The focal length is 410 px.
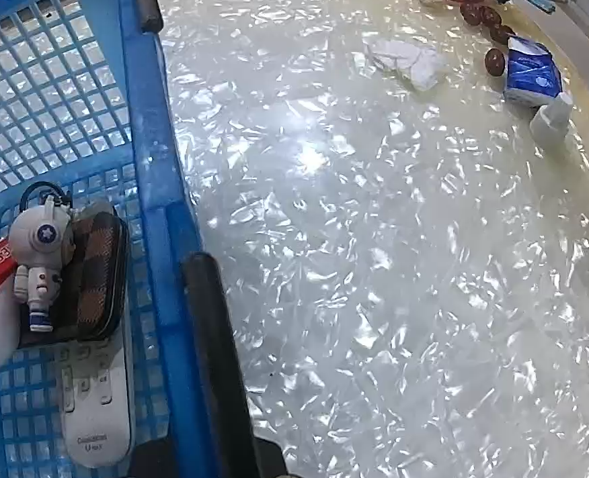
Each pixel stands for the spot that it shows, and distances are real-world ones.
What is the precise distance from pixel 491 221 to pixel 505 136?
3.07 inches

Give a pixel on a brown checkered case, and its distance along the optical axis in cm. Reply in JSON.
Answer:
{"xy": [100, 280], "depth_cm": 16.3}

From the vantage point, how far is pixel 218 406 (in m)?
0.063

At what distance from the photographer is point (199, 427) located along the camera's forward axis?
63mm

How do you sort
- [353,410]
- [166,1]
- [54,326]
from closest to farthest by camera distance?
[54,326] < [353,410] < [166,1]

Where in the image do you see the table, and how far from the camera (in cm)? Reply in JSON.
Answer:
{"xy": [403, 246], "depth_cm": 22.9}

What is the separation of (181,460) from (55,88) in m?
0.219

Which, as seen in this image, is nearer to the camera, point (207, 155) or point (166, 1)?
point (207, 155)

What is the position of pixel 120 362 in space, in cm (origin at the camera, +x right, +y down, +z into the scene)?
(-7.6, 5.4, 16.5)

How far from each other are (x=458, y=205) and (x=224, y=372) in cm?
21.4

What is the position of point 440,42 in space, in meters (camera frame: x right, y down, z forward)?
(0.133, -0.171, 0.315)

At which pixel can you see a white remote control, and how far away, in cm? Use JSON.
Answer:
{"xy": [97, 407], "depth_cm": 16.0}

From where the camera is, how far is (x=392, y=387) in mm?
194

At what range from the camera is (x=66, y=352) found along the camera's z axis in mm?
176

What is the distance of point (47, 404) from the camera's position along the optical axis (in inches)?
7.21

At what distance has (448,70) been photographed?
0.297 metres

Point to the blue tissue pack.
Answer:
(532, 75)

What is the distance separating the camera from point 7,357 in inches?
6.05

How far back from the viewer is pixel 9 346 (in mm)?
152

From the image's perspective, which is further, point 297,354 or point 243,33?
point 243,33

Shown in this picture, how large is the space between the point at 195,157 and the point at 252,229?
0.067 meters
